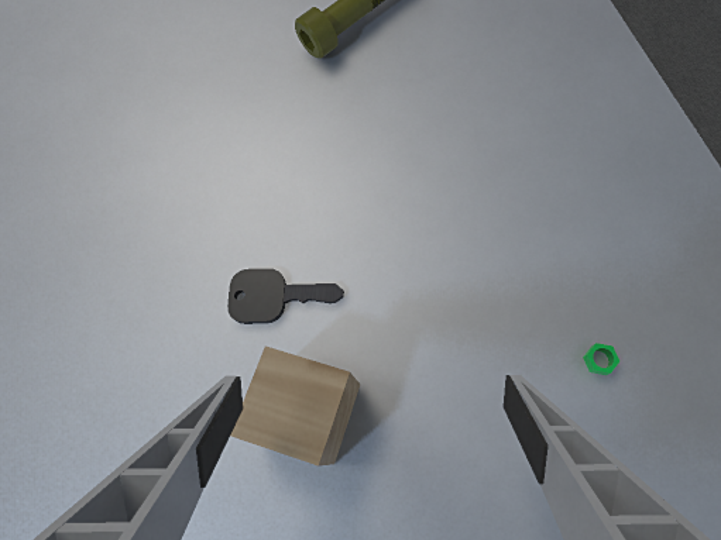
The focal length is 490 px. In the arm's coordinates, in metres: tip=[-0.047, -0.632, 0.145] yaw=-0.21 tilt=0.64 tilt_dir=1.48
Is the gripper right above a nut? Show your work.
Nut: at (607, 353)
Spot straight below the gripper: (386, 408)
Error right in the picture ≈ 0.078 m
Error up in the picture ≈ 0.018 m
Picture right, in the arm's axes = (cos(yaw), sin(yaw)) = (cos(-0.21), sin(-0.21)) = (0.978, -0.208)
Picture up, in the arm's axes = (-sin(yaw), cos(yaw)) = (0.208, 0.978)
Move = error right × picture right + error up × picture up = 0.078 × (0.978, -0.208) + 0.018 × (0.208, 0.978) = (0.080, 0.001) m
New position = tip + move = (-0.047, -0.632) + (0.080, 0.001) = (0.033, -0.631) m
Distance to move = √(0.080² + 0.001²) = 0.080 m
Lined up (within 0.02 m)? 0.080 ≥ 0.02, so no
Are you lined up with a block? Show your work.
Block: at (297, 406)
Spot straight below the gripper: (386, 408)
Error right in the picture ≈ -0.025 m
Error up in the picture ≈ -0.002 m
Picture right, in the arm's axes = (cos(yaw), sin(yaw)) = (cos(-0.21), sin(-0.21)) = (0.978, -0.208)
Picture up, in the arm's axes = (-sin(yaw), cos(yaw)) = (0.208, 0.978)
Move = error right × picture right + error up × picture up = -0.025 × (0.978, -0.208) + (-0.002) × (0.208, 0.978) = (-0.025, 0.003) m
New position = tip + move = (-0.047, -0.632) + (-0.025, 0.003) = (-0.072, -0.629) m
Distance to move = √((-0.025)² + 0.003²) = 0.025 m
Lined up (within 0.02 m)? 0.025 ≥ 0.02, so no
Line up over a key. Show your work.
Key: at (273, 295)
Spot straight below the gripper: (386, 408)
Error right in the picture ≈ -0.042 m
Error up in the picture ≈ 0.041 m
Picture right, in the arm's axes = (cos(yaw), sin(yaw)) = (cos(-0.21), sin(-0.21)) = (0.978, -0.208)
Picture up, in the arm's axes = (-sin(yaw), cos(yaw)) = (0.208, 0.978)
Move = error right × picture right + error up × picture up = -0.042 × (0.978, -0.208) + 0.041 × (0.208, 0.978) = (-0.033, 0.049) m
New position = tip + move = (-0.047, -0.632) + (-0.033, 0.049) = (-0.080, -0.583) m
Distance to move = √((-0.033)² + 0.049²) = 0.059 m
Lined up to begin with (within 0.02 m)? 0.059 ≥ 0.02, so no
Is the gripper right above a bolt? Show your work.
Bolt: at (357, 3)
Spot straight below the gripper: (386, 408)
Error right in the picture ≈ -0.011 m
Error up in the picture ≈ 0.173 m
Picture right, in the arm's axes = (cos(yaw), sin(yaw)) = (cos(-0.21), sin(-0.21)) = (0.978, -0.208)
Picture up, in the arm's axes = (-sin(yaw), cos(yaw)) = (0.208, 0.978)
Move = error right × picture right + error up × picture up = -0.011 × (0.978, -0.208) + 0.173 × (0.208, 0.978) = (0.025, 0.171) m
New position = tip + move = (-0.047, -0.632) + (0.025, 0.171) = (-0.022, -0.461) m
Distance to move = √(0.025² + 0.171²) = 0.173 m
Lined up (within 0.02 m)? 0.173 ≥ 0.02, so no
